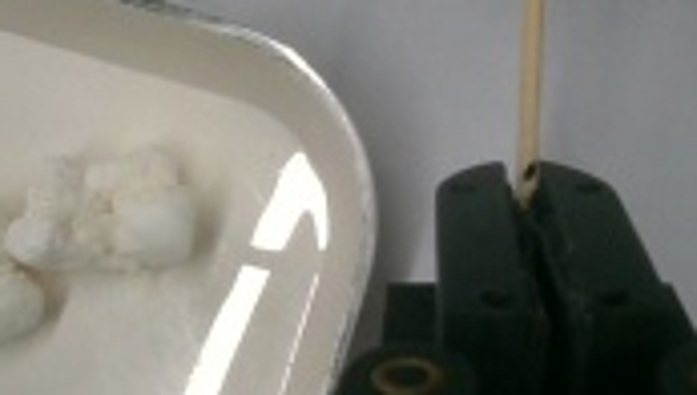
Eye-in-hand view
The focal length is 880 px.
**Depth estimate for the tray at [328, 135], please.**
approx. 133 mm

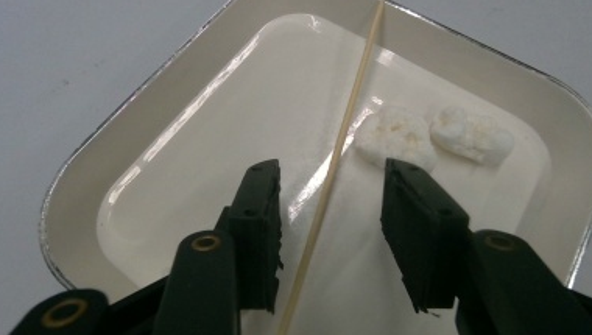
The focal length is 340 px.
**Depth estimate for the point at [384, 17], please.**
approx. 141 mm

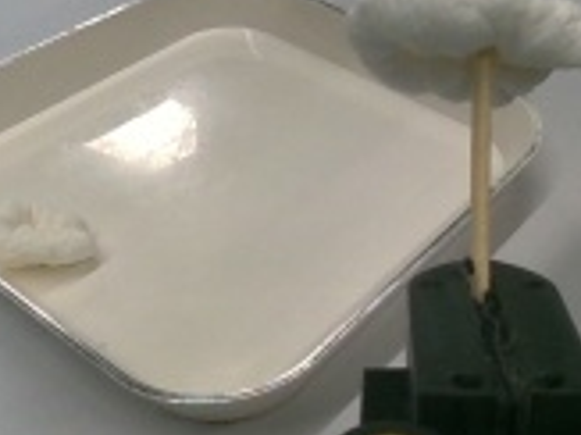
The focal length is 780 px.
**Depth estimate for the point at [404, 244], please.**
approx. 216 mm

